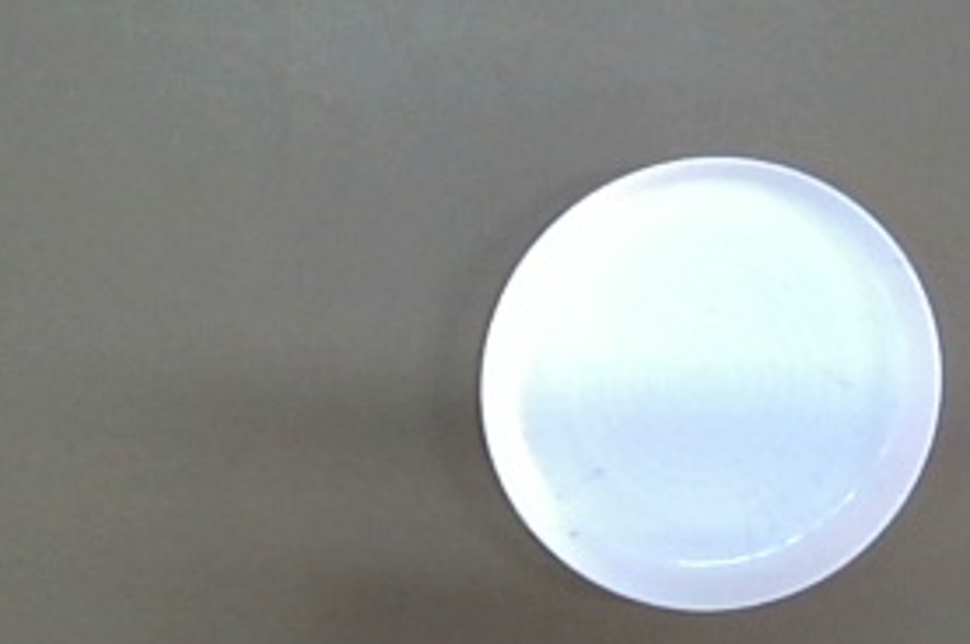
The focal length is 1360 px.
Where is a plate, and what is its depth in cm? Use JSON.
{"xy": [716, 365], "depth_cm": 56.2}
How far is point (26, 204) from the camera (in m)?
0.550
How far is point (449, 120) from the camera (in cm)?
54.5
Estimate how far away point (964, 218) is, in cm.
55.3
